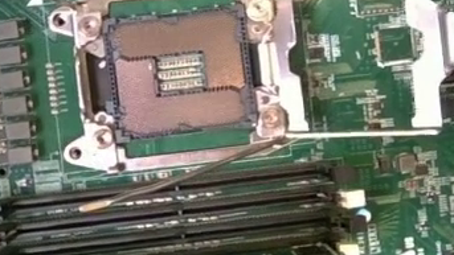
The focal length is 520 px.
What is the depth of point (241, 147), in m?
0.22
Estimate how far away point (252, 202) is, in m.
0.22
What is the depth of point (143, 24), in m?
0.22
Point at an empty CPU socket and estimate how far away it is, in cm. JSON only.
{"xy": [178, 77], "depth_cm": 21.8}
